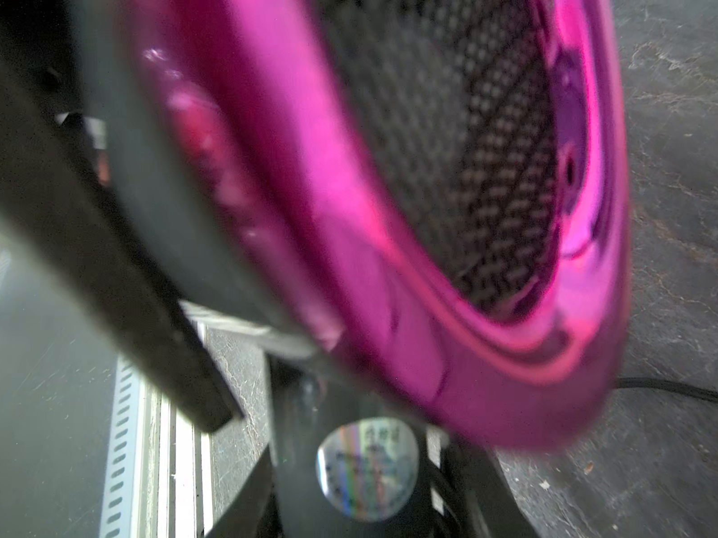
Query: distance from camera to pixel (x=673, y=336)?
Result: 6.8 inches.
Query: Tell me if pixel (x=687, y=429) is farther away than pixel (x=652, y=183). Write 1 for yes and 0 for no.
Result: 0
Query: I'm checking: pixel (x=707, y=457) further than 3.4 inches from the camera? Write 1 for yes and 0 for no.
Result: 1
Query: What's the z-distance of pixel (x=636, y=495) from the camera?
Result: 6.2 inches.
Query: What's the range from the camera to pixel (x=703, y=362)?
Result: 6.5 inches.
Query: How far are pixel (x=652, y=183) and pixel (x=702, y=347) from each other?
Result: 4.1 inches.
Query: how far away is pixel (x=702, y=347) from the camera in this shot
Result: 6.6 inches.
